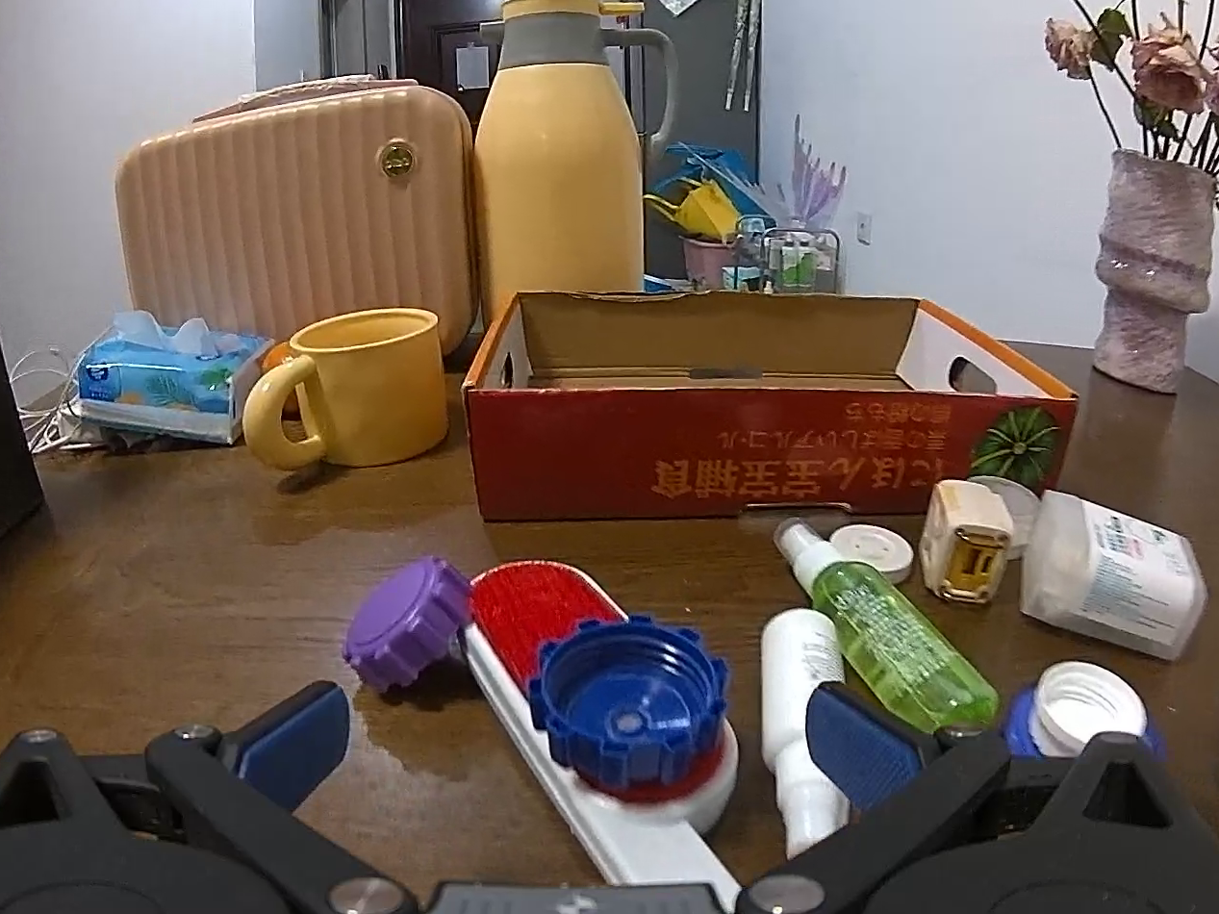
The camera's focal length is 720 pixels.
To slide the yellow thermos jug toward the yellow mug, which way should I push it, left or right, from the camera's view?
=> left
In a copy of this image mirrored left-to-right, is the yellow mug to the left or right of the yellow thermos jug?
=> right
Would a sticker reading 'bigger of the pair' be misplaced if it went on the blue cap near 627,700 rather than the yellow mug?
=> yes
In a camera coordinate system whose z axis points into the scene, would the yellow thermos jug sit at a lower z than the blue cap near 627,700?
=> no
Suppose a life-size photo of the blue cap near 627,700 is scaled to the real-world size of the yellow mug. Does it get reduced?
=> no
